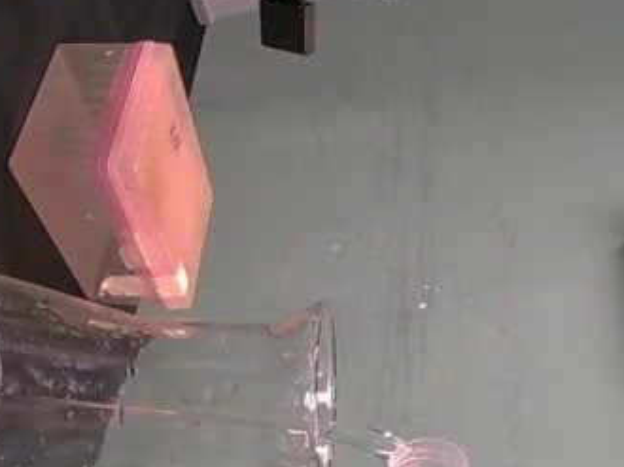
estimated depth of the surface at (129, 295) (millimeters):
402
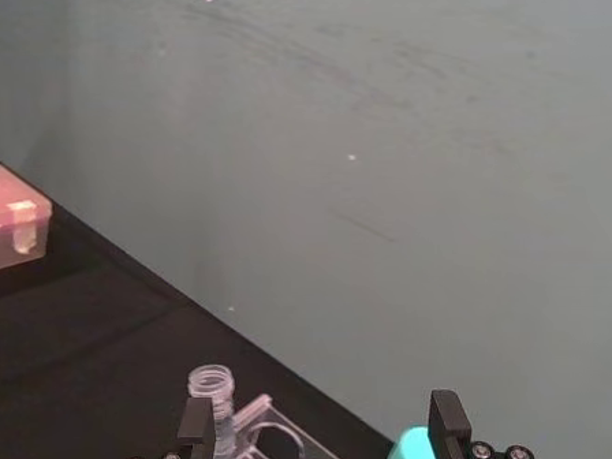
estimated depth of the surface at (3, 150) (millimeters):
1226
